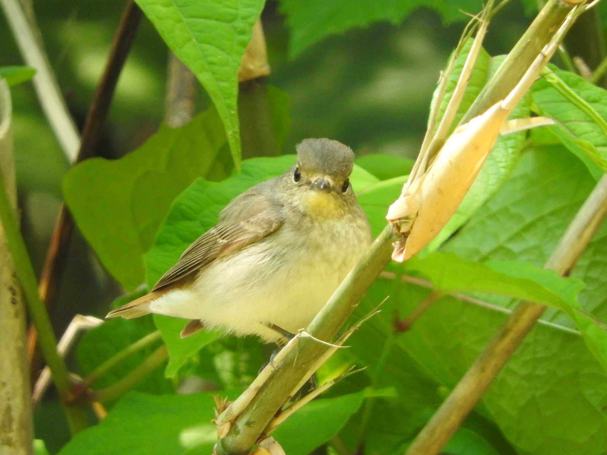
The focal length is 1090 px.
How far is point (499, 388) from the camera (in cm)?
47.3
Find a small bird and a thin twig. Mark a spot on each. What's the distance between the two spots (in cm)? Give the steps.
Small bird: at (269, 253), depth ≈ 48.1 cm
Thin twig: at (479, 302), depth ≈ 47.5 cm
Difference across the image ≈ 9.4 cm
Depth difference = 48.1 - 47.5 = 0.6 cm
Total distance = √(difference across the image² + depth difference²) = √(9.4² + 0.6²) = 9.4 cm
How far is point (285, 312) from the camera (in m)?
0.478
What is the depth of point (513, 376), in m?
0.473
